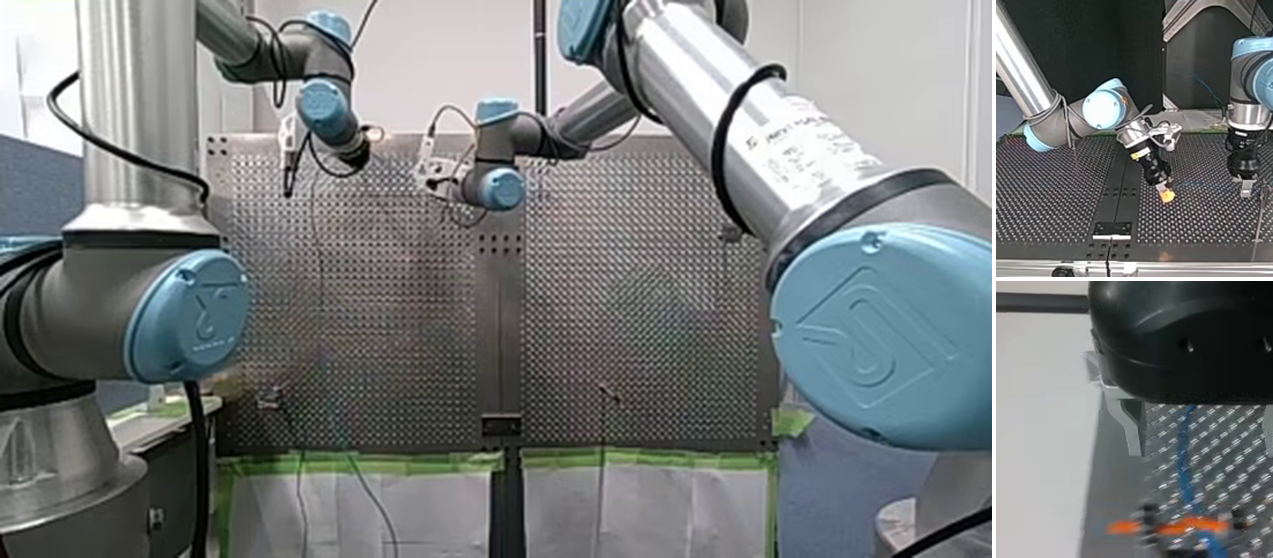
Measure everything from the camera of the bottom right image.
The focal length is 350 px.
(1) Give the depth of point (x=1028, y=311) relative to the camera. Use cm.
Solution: 54.9cm
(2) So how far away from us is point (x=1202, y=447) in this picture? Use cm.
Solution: 32.3cm
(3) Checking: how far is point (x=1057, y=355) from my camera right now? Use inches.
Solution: 17.4in
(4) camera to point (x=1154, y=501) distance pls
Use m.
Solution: 0.289m
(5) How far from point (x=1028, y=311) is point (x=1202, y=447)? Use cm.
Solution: 36.4cm
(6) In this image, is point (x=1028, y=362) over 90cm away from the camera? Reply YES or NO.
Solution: NO
